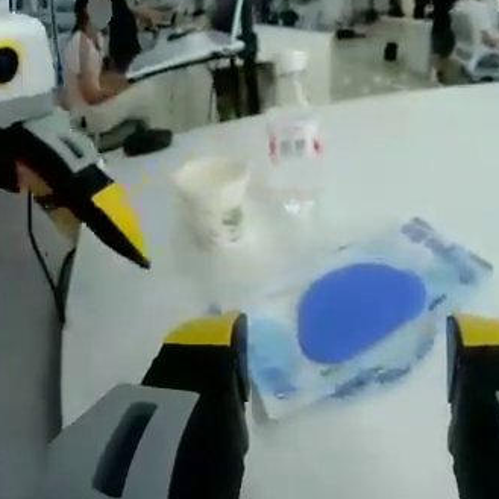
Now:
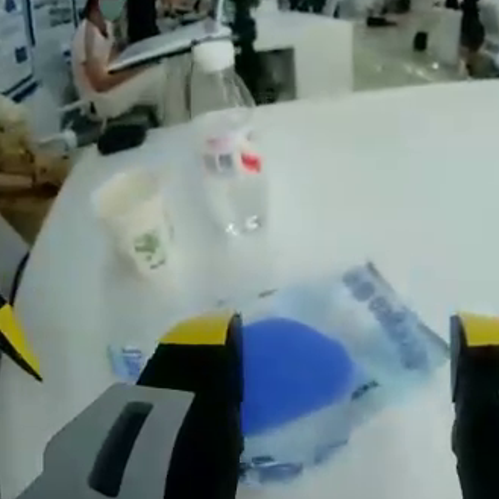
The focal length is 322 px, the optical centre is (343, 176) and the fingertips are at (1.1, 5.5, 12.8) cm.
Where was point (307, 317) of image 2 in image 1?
[381, 258]
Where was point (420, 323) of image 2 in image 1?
[468, 252]
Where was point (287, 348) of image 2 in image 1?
[366, 283]
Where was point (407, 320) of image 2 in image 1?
[456, 250]
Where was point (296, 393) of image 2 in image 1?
[380, 315]
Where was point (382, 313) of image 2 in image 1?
[436, 247]
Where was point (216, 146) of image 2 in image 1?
[291, 133]
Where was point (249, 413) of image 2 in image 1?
[340, 340]
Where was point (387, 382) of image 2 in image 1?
[452, 295]
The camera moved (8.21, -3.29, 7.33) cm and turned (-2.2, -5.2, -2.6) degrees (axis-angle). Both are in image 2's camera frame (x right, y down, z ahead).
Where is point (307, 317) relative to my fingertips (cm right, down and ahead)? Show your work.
Match in image 1: (381, 258)
Lens distortion: significant, but it mostly cancels in the depth
With the camera's turn undone = (381, 258) rotated by (2.2, 5.2, 2.6) degrees = (407, 248)
Disparity in x = 407 - 307 = 100 px
Pixels from centre = 407 - 343 = 64 px
Depth = (focal length × move right - pixels from centre × move ahead) / disparity = (322 × 8.21 - 64 × 7.33) / 100 = (2643.62 - 469.12) / 100 = 2174.5 / 100 = 21.7 cm
Right of the camera ≈ -2.7 cm
Down from the camera ≈ 10.2 cm
Offset = (right, down, depth) - fingertips = (-2.7, 10.2, 21.7) - (1.1, 5.5, 12.8) = (-3.8, 4.7, 8.9) cm
Between the fingers? no
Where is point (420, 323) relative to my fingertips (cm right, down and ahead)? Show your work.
Match in image 1: (468, 252)
Lens distortion: significant, but it mostly cancels in the depth
With the camera's turn undone = (468, 252) rotated by (2.2, 5.2, 2.6) degrees = (498, 248)
Disparity in x = 498 - 420 = 78 px
Pixels from centre = 498 - 343 = 155 px
Depth = (focal length × move right - pixels from centre × move ahead) / disparity = (322 × 8.21 - 155 × 7.33) / 78 = (2643.62 - 1136.15) / 78 = 1507.47 / 78 = 19.3 cm
Right of the camera ≈ 5.1 cm
Down from the camera ≈ 9.8 cm
Offset = (right, down, depth) - fingertips = (5.1, 9.8, 19.3) - (1.1, 5.5, 12.8) = (4.0, 4.3, 6.5) cm
Between the fingers? no
